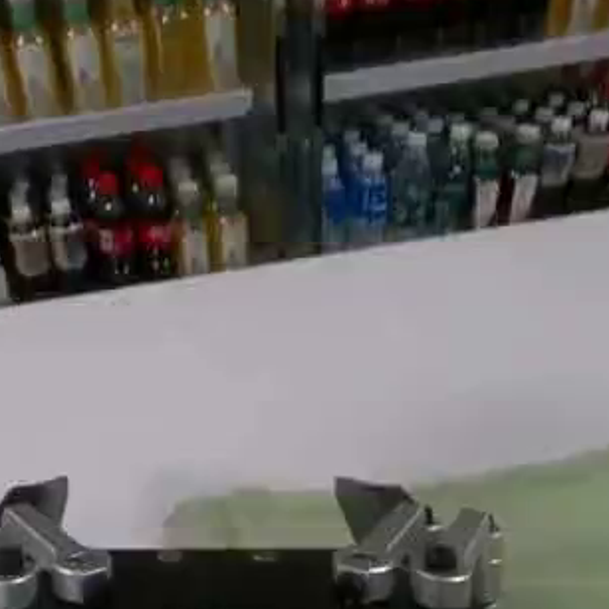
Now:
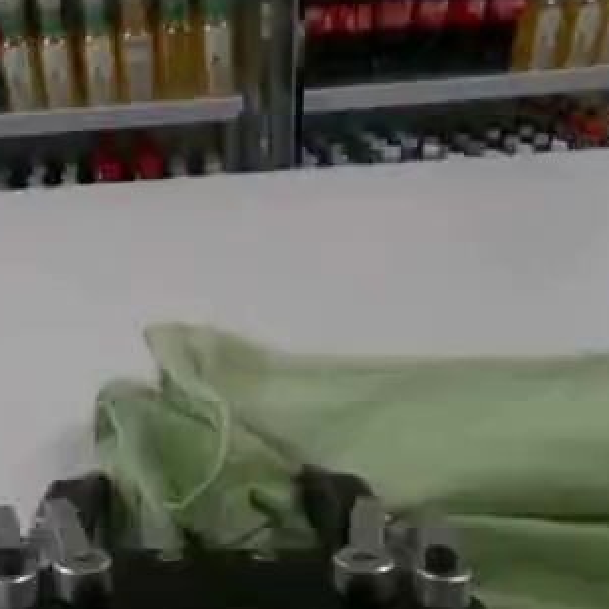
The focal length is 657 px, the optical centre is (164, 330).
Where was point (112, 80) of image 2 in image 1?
[100, 81]
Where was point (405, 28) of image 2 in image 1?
out of view
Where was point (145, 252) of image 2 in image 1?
[250, 435]
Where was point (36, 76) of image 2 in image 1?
[13, 84]
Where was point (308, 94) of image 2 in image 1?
[328, 80]
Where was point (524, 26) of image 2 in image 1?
out of view
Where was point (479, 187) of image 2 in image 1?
out of view
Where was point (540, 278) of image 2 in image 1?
out of view
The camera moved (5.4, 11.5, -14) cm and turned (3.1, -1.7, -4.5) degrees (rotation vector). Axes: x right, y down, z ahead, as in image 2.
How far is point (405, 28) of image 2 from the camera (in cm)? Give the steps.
Same point in image 1: out of view, so can't triangulate
Depth by eye ≈ 119.7 cm
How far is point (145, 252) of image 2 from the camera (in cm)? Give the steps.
Same point in image 1: (250, 435)
Lens distortion: small
Without the rotation = (250, 435) rotated by (-3.1, 1.7, 4.5) degrees = (261, 480)
Shift in y = 480 - 252 = 228 px
Pixels from centre = 480 - 330 = 150 px
Depth = (focal length · move down - pixels from centre · move ahead) / shift = (657 · 11.5 - 150 · (-14)) / 228 = (7555.5 - (-2100)) / 228 = 9655.5 / 228 = 42.3 cm
